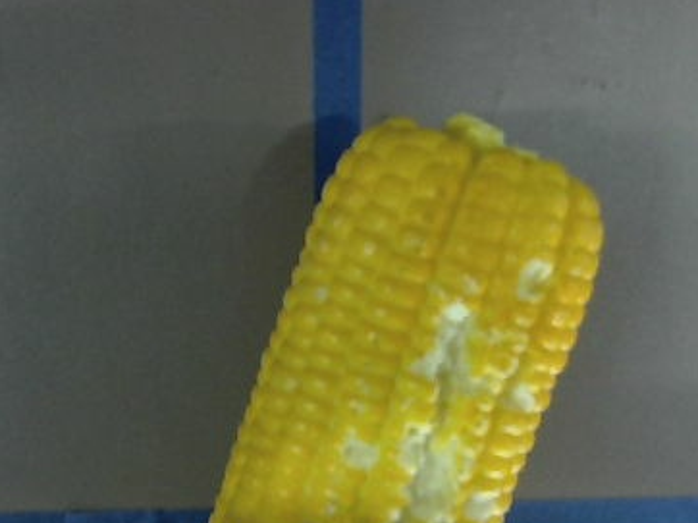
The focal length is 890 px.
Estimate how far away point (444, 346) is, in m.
0.144
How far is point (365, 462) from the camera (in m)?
0.147
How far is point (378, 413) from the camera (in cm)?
14.6
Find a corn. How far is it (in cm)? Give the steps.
Pixel: (432, 309)
Edge pixels: (251, 402), (509, 494)
Span in pixels = sqrt((509 - 251)^2 + (494 - 402)^2) = 274 px
Physical span ≈ 4.8 cm
Depth = focal length * physical span / span in pixels = 890 * 4.8 / 274 = 15.6 cm
